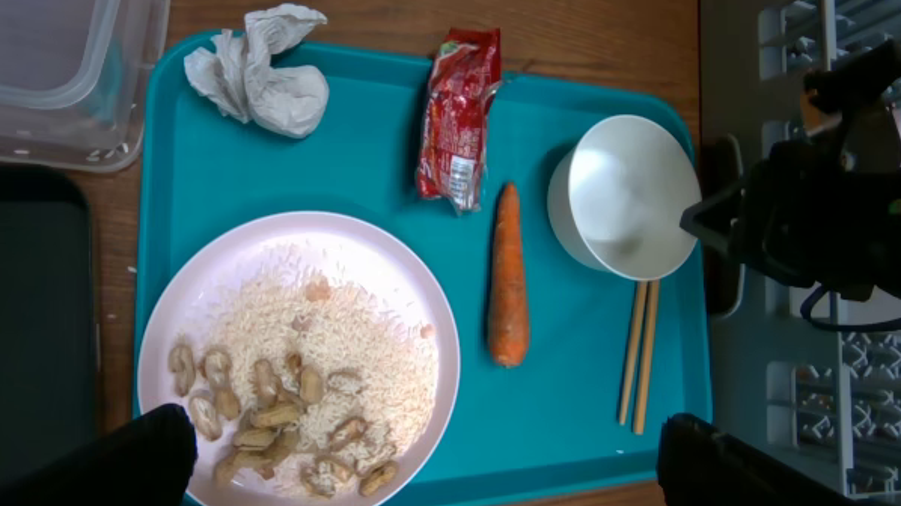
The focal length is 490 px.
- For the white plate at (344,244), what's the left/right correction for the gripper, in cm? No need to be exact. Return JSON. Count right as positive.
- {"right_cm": -5}
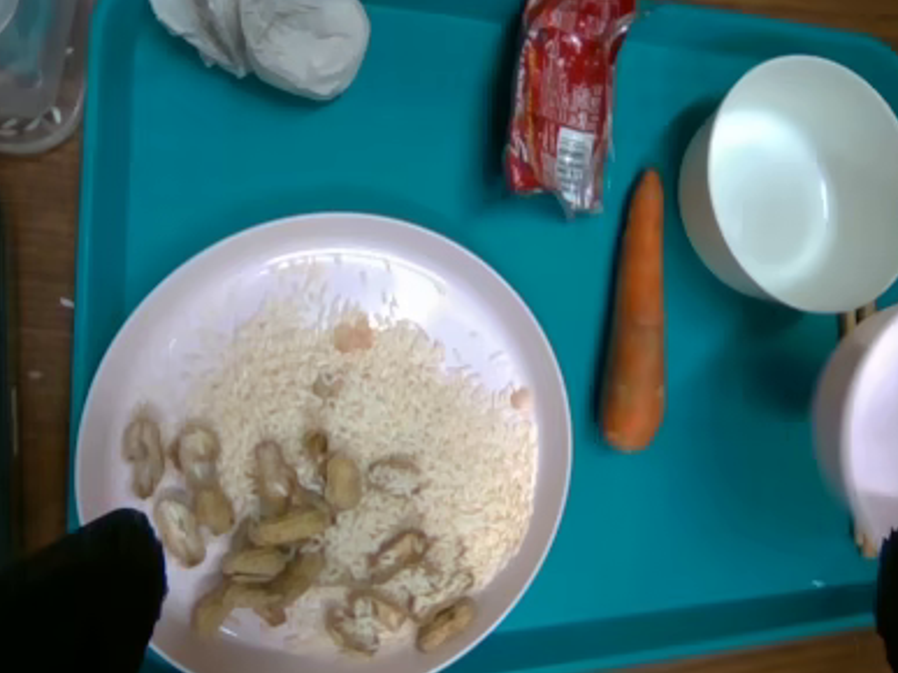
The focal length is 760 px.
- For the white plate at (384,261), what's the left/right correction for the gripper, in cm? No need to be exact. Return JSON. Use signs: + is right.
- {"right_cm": -6}
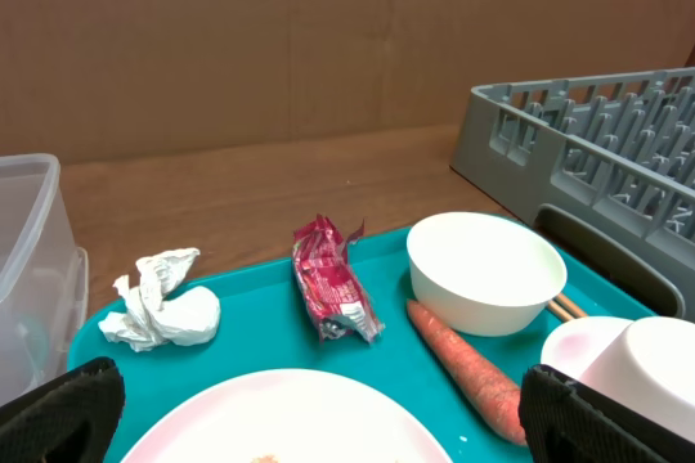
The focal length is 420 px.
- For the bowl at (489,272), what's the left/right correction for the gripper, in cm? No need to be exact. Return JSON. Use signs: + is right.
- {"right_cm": 14}
